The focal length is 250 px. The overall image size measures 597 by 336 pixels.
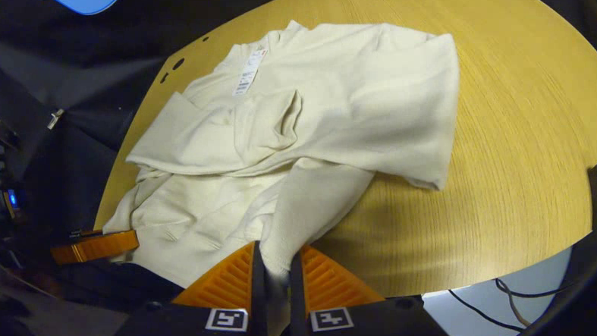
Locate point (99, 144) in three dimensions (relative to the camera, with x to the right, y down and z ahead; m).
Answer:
(-0.848, -0.087, 0.786)

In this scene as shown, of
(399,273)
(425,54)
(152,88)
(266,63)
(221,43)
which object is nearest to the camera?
(399,273)

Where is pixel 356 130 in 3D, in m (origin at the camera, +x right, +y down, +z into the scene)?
(0.060, -0.043, 0.242)

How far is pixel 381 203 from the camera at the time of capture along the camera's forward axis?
0.753 feet

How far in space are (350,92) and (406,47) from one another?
0.12 meters

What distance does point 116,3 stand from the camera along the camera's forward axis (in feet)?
1.14

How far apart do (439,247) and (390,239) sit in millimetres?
50

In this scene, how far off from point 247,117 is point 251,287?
283 millimetres

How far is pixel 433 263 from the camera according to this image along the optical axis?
181mm

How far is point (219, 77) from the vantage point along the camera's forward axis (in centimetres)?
46.4

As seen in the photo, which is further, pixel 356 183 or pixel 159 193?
pixel 159 193

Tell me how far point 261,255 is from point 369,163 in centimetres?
13.4

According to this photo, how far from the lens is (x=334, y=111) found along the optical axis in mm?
284

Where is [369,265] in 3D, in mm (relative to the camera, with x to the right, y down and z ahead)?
(69, 106, 207)

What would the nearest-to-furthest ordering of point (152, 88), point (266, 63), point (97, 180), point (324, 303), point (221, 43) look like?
point (324, 303) < point (266, 63) < point (221, 43) < point (152, 88) < point (97, 180)

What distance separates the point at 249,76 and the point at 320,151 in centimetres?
27.5

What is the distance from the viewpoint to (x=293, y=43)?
1.297 ft

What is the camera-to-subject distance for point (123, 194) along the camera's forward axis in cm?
46.1

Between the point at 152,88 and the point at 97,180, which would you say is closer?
the point at 152,88

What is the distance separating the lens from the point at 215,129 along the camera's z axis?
13.75 inches

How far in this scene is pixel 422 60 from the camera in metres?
0.24

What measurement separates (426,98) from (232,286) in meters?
0.24
